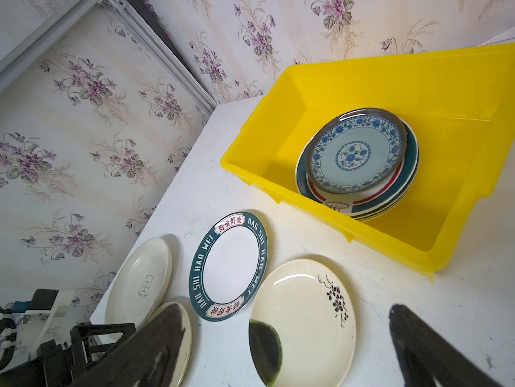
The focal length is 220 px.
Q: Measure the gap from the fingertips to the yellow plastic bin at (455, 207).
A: about 174 millimeters
